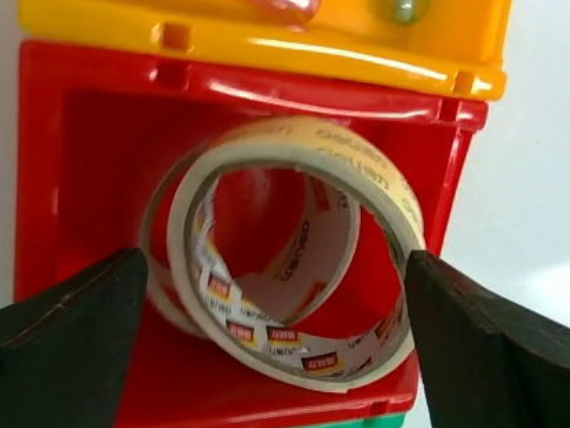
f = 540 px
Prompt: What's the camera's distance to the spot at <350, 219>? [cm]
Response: Approximately 20.7 cm.

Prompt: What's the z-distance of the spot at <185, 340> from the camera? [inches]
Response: Looks like 8.0 in.

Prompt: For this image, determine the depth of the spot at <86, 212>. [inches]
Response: The camera is 8.3 in from the spot at <86, 212>.

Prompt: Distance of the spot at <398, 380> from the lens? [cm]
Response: 20.8 cm, roughly.

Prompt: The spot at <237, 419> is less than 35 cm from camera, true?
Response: Yep

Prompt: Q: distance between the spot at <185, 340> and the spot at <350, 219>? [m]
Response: ~0.077 m

